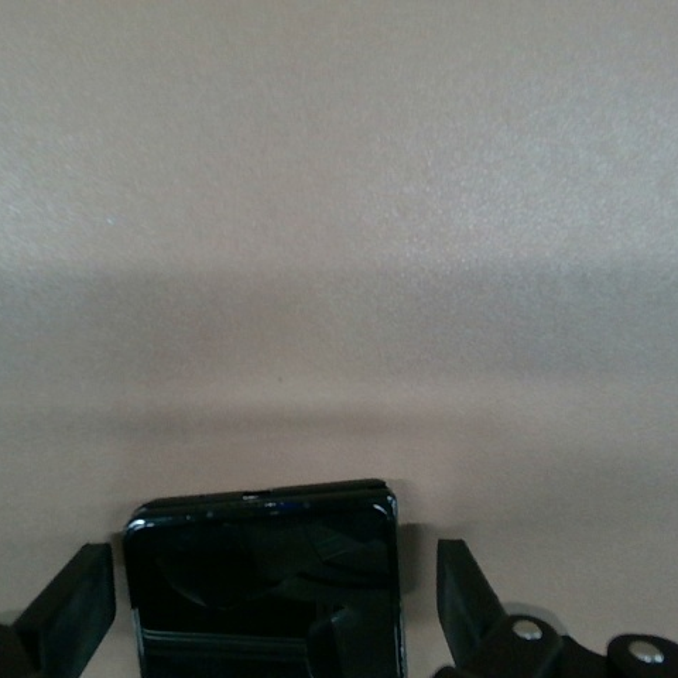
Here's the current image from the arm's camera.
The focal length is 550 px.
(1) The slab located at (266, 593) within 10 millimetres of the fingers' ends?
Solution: nope
